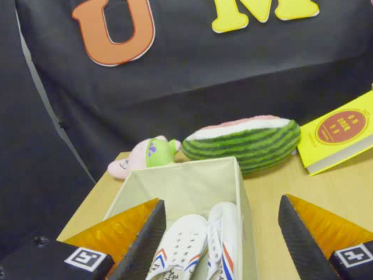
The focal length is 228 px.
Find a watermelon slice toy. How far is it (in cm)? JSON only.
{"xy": [247, 140], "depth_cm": 48.7}
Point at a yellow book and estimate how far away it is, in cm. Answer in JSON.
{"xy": [349, 133], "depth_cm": 48.0}
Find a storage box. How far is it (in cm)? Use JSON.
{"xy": [190, 185], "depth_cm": 35.6}
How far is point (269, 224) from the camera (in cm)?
37.4
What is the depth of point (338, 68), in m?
0.698
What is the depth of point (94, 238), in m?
0.082
